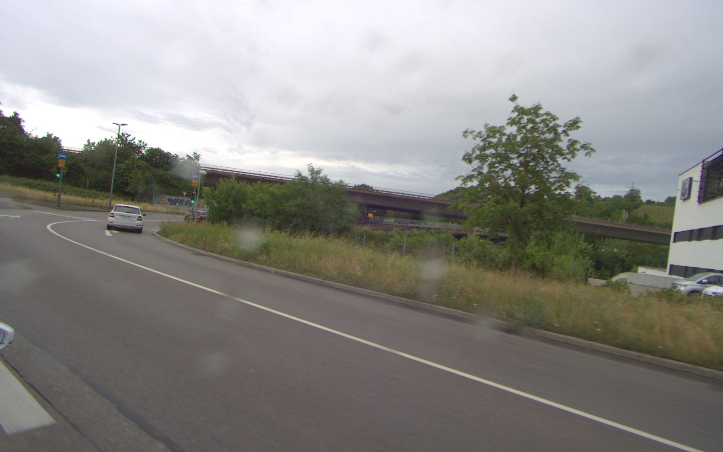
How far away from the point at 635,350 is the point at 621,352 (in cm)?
27

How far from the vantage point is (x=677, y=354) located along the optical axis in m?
6.52

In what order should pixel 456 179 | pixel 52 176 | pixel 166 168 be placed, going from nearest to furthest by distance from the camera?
pixel 456 179 → pixel 52 176 → pixel 166 168

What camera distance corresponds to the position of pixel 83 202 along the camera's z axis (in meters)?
41.3

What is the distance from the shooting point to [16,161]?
2069 inches

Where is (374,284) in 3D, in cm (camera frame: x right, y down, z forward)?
(32, 130, 1037)

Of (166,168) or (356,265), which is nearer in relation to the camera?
(356,265)

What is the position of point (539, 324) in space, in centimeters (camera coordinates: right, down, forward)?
(367, 177, 775)

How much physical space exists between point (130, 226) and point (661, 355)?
890 inches

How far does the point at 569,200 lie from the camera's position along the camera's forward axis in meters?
10.4

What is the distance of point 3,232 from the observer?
39.0 ft

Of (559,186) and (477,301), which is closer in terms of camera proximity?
(477,301)

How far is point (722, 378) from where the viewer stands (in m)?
5.98

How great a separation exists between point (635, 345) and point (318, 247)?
9.61 metres

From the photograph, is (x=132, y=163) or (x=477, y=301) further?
(x=132, y=163)

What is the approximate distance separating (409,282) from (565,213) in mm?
4811

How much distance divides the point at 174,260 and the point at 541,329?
10198 millimetres

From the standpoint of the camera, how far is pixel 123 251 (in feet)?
38.2

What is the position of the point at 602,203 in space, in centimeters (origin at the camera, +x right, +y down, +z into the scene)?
(617, -79, 956)

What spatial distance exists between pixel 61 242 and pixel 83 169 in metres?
58.9

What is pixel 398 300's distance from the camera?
9.26 m

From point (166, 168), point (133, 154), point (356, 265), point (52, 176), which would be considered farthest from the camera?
point (166, 168)

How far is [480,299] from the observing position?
903 centimetres
